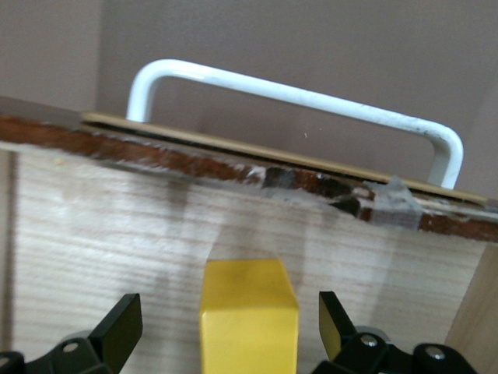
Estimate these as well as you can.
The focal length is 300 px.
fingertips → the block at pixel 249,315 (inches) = 1.0
